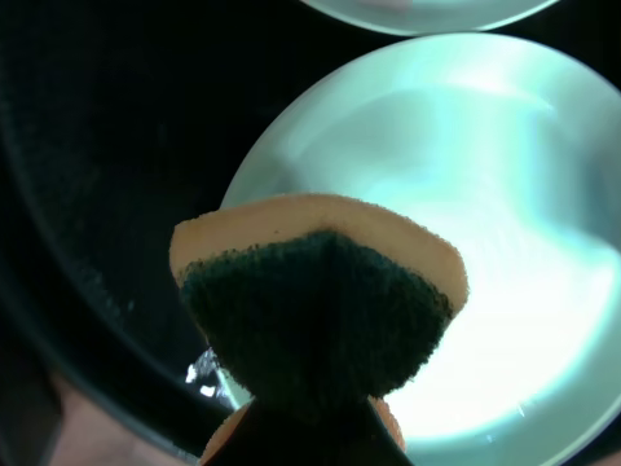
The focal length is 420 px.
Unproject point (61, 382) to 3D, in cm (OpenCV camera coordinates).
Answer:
(-10.0, 6.0, 16.8)

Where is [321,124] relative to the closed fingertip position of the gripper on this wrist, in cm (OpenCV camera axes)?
(0.4, -7.2, 5.4)

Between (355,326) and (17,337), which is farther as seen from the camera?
(17,337)

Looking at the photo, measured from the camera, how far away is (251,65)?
151 millimetres

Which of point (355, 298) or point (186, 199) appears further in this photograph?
point (186, 199)

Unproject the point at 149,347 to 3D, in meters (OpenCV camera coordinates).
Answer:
(-0.065, 0.046, 0.168)

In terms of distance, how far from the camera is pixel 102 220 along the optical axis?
15.7 cm

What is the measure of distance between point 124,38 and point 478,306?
16.9 cm

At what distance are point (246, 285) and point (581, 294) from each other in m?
0.17

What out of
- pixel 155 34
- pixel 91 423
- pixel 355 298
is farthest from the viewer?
pixel 91 423

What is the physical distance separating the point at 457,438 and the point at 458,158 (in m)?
0.12

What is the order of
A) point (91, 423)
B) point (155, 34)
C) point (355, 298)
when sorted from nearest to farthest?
1. point (355, 298)
2. point (155, 34)
3. point (91, 423)

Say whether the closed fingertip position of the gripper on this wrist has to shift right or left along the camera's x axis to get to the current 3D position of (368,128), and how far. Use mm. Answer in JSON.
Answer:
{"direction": "right", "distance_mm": 21}

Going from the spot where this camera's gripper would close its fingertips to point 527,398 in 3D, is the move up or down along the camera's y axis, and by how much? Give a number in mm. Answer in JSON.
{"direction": "down", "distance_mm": 39}

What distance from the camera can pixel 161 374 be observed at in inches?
6.69

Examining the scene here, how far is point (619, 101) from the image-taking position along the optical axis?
15.0 centimetres

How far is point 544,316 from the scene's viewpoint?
0.18 m

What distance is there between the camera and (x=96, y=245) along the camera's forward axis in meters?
0.16

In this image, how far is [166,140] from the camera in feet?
0.50

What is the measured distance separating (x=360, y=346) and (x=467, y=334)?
12.4 cm

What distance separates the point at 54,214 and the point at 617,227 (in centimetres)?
21.9

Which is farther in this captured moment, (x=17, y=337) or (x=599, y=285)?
(x=599, y=285)

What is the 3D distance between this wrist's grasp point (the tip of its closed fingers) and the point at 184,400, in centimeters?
9.8

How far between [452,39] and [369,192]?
2.36 inches

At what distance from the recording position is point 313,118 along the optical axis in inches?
5.79

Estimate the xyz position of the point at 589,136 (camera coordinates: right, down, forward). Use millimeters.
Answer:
(108, -37, 161)

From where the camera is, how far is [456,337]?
17.7 cm
